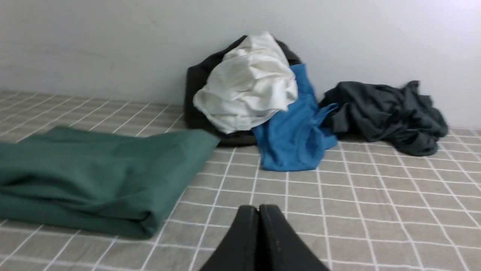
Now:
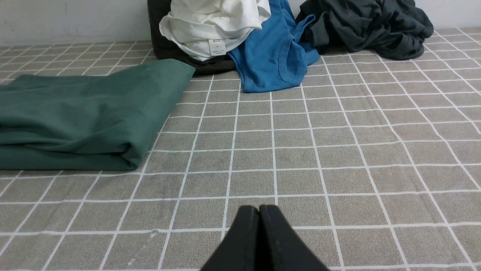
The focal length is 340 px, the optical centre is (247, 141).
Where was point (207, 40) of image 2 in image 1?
[235, 115]
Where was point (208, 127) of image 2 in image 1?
[224, 201]
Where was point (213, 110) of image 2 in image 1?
[231, 184]
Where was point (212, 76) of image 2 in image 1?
[234, 149]
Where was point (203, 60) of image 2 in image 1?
[227, 133]
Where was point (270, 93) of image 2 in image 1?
[287, 173]
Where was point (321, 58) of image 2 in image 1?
[339, 143]
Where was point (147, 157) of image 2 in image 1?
[163, 226]
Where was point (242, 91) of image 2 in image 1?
[261, 167]
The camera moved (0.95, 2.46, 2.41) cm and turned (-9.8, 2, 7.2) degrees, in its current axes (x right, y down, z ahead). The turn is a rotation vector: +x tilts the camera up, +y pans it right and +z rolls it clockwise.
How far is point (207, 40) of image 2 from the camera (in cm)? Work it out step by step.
In image 1: (235, 115)
Lens distortion: small
Without the rotation = (235, 115) rotated by (9.8, -2, -7.2) degrees = (216, 58)
Shift in y = 58 - 40 = 18 px
Pixels from centre = 58 - 141 = -83 px
Depth = (focal length * move down - pixels from centre * move ahead) / shift = (340 * 2.46 - (-83) * 2.41) / 18 = (836.4 - (-200.03)) / 18 = 1036.43 / 18 = 57.6 cm
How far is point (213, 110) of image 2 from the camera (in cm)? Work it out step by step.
In image 1: (231, 184)
Lens distortion: small
Without the rotation = (231, 184) rotated by (9.8, -2, -7.2) degrees = (221, 128)
Shift in y = 128 - 110 = 18 px
Pixels from centre = 128 - 141 = -13 px
Depth = (focal length * move down - pixels from centre * move ahead) / shift = (340 * 2.46 - (-13) * 2.41) / 18 = (836.4 - (-31.33)) / 18 = 867.73 / 18 = 48.2 cm
